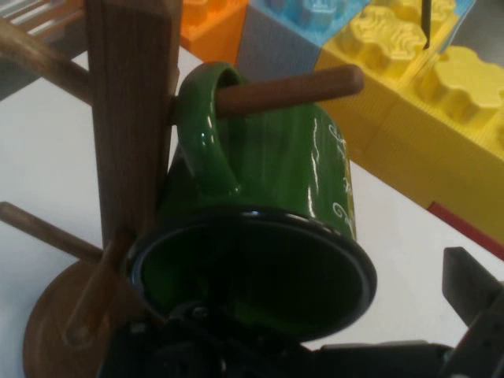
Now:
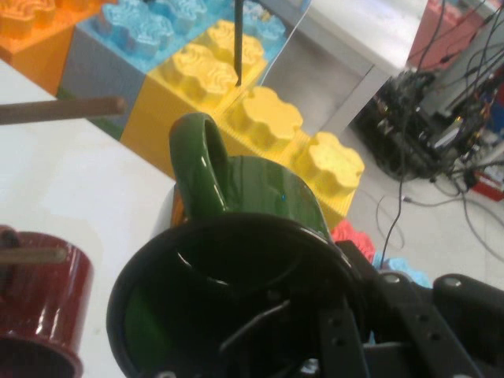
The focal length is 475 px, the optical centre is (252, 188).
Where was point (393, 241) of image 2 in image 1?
out of view
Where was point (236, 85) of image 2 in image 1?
[424, 48]
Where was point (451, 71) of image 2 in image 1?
out of view
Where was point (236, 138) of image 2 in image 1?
[426, 112]
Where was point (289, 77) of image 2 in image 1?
[474, 34]
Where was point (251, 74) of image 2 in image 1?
[441, 33]
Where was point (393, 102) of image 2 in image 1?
out of view
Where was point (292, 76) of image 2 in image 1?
[478, 32]
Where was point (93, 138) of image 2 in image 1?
hidden
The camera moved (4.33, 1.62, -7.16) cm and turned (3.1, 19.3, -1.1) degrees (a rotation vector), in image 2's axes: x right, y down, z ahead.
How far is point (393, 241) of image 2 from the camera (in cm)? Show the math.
Same point in image 1: out of view, so can't triangulate
Estimated depth ≈ 202.6 cm
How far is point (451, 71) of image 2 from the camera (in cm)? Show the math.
Same point in image 1: out of view, so can't triangulate
Estimated depth ≈ 237.2 cm
